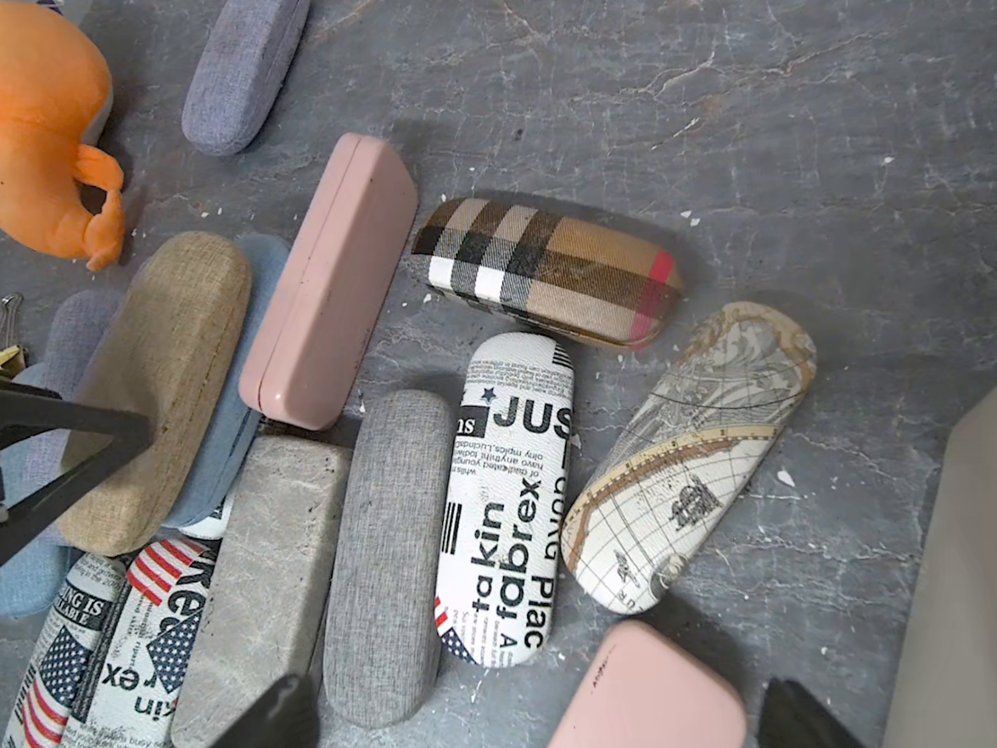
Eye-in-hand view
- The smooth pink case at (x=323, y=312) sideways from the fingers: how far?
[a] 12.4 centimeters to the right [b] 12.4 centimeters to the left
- b
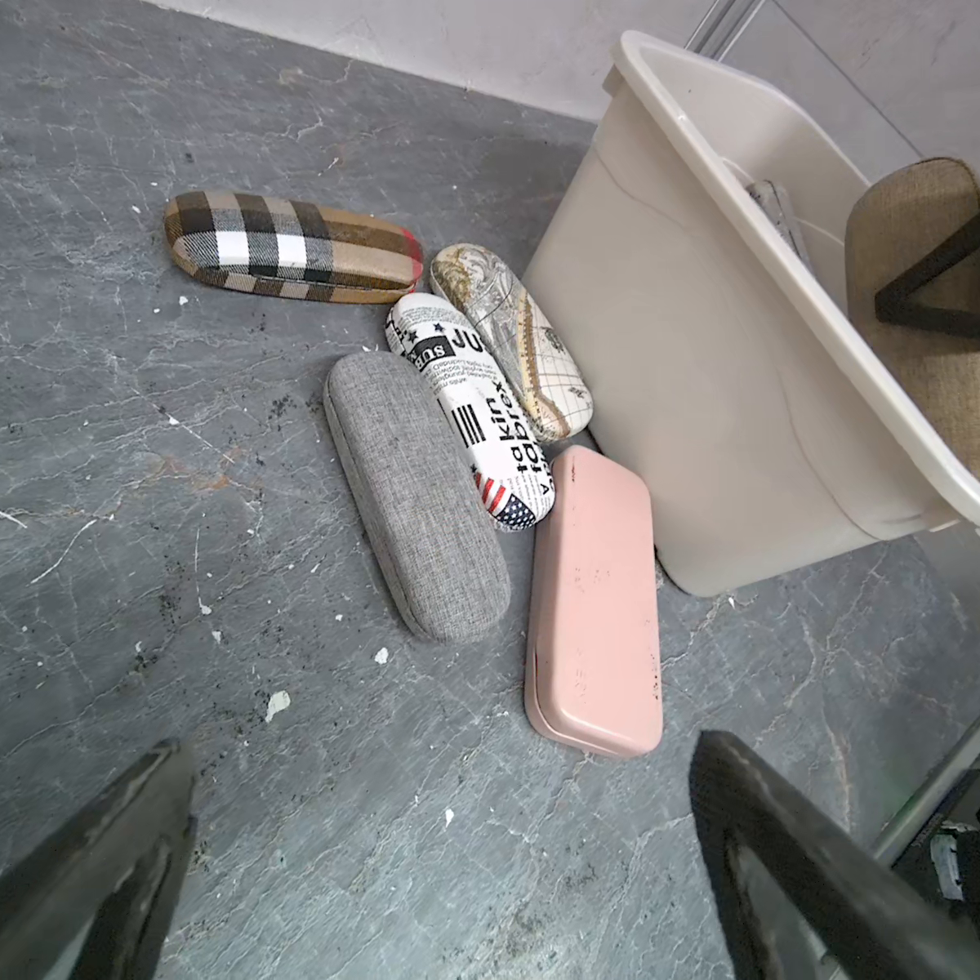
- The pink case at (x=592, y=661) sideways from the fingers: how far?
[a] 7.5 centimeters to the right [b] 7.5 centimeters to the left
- a
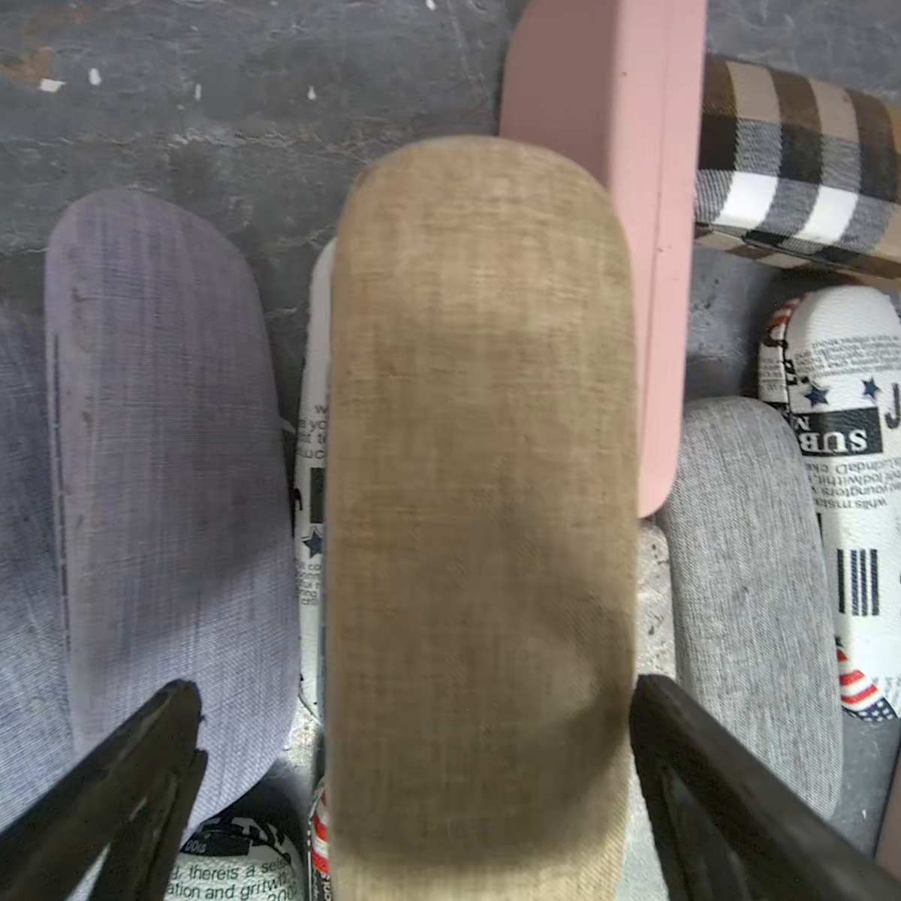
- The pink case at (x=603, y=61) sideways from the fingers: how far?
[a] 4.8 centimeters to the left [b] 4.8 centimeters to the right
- b
